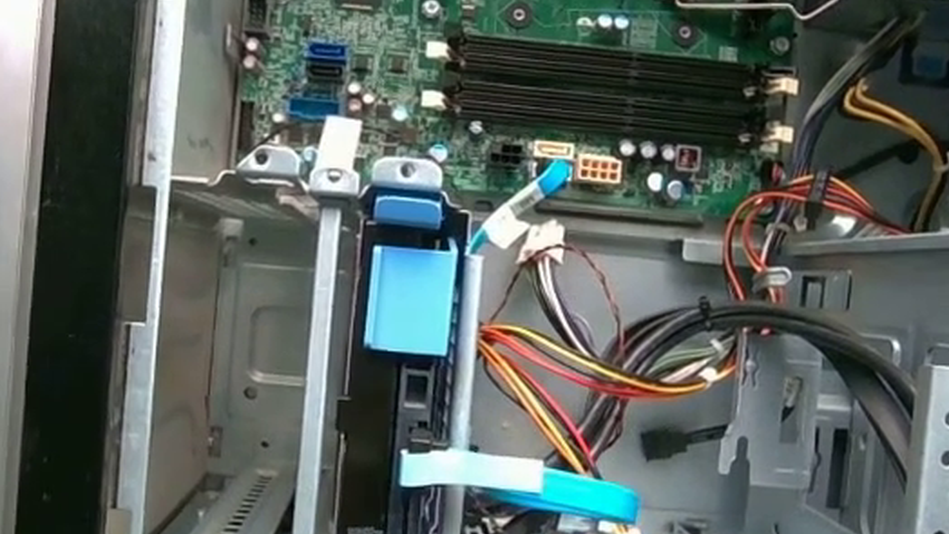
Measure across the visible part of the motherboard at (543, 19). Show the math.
Real size ≈ 24.2 cm
Edge pixels: (248, 0), (792, 36)
Size in pixels = √((792 − 248)² + (36 − 0)²) = 545 px
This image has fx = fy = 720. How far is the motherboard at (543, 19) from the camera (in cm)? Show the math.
Distance from the camera = focal length × real size ÷ size in pixels = 720 × 24.2 ÷ 545 = 32.0 cm
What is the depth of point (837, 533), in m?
0.26
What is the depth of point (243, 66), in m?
0.31
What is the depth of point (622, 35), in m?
0.32
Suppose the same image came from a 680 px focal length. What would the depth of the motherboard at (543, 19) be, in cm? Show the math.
Distance from the camera = focal length × real size ÷ size in pixels = 680 × 24.2 ÷ 545 = 30.2 cm
